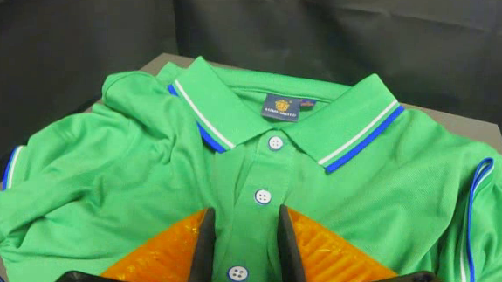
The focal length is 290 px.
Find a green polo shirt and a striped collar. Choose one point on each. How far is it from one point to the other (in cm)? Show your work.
Green polo shirt: at (174, 151), depth: about 18.3 cm
Striped collar: at (353, 114), depth: about 20.2 cm
Offset across the image: about 12.9 cm
Depth offset = 20.2 - 18.3 = 1.9 cm
Total distance = sqrt(offset across the image^2 + depth offset^2) = sqrt(12.9^2 + 1.9^2) = 13.0 cm
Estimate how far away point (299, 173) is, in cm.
17.5
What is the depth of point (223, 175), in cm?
17.4
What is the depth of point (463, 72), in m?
0.644
